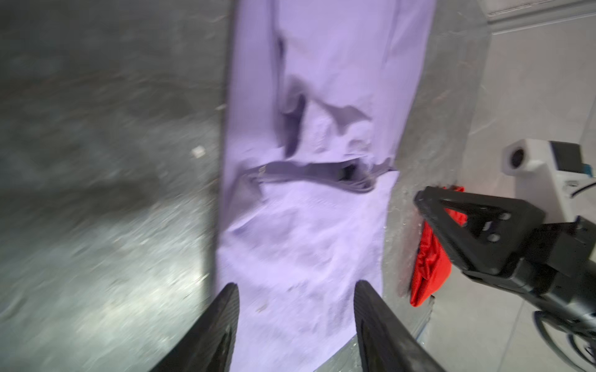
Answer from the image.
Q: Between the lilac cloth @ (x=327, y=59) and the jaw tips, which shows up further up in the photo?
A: the lilac cloth @ (x=327, y=59)
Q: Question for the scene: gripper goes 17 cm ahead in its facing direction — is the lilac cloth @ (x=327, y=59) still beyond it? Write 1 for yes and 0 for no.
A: 0
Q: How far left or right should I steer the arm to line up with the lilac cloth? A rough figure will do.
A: right 2 cm
